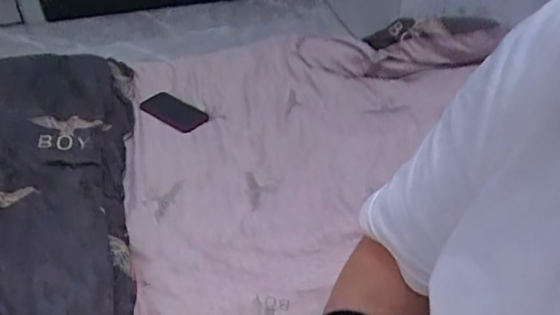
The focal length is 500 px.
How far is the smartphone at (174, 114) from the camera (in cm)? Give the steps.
Edges: (139, 105), (209, 119)
Real size across the view ≈ 16.0 cm
Apparent size = √((209 − 139)² + (119 − 105)²) = 71 px
Depth = focal length × real size / apparent size = 500 × 16.0 / 71 = 112.7 cm
